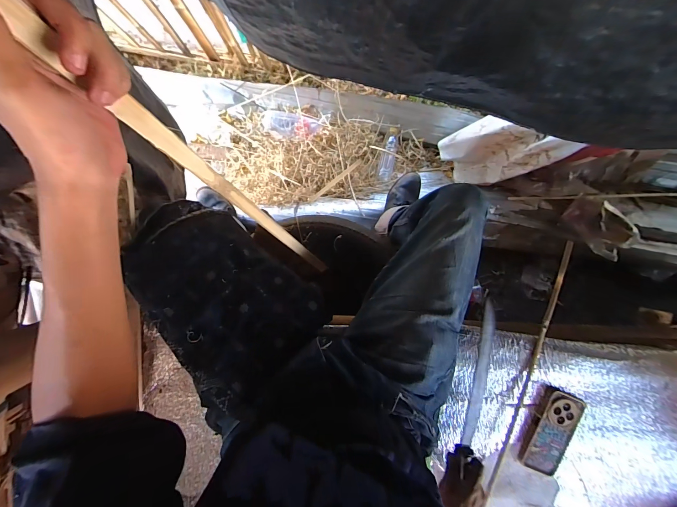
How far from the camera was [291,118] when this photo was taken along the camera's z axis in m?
1.05

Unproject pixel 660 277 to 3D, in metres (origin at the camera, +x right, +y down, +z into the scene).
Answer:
(1.256, 0.097, 1.155)

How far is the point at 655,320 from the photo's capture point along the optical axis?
65.0 cm

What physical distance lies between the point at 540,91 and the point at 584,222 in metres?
0.70

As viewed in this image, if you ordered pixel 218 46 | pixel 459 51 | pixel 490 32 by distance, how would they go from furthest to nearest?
pixel 218 46 > pixel 459 51 > pixel 490 32

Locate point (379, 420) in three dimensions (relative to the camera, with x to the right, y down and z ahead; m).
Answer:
(0.054, 0.219, 0.386)

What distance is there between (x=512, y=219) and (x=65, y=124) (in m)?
1.17

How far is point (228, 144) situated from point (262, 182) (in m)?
0.22

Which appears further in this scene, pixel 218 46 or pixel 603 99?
pixel 218 46

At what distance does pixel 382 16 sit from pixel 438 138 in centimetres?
74.6

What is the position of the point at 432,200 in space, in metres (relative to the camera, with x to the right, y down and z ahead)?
(0.191, -0.106, 0.603)

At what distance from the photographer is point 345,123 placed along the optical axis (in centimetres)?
106.8

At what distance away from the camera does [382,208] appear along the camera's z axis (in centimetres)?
104.9

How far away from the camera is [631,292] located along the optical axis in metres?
1.11

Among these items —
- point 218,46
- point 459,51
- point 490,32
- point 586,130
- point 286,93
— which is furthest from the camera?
point 218,46

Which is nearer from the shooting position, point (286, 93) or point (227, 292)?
point (227, 292)

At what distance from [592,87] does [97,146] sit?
2.232 ft

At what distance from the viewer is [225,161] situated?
42.92 inches

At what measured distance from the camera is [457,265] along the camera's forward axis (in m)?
0.51

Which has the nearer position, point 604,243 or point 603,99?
point 603,99

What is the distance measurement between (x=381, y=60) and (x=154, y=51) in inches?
41.35

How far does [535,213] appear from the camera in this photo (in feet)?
3.52

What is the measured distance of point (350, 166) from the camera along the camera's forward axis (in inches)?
42.62
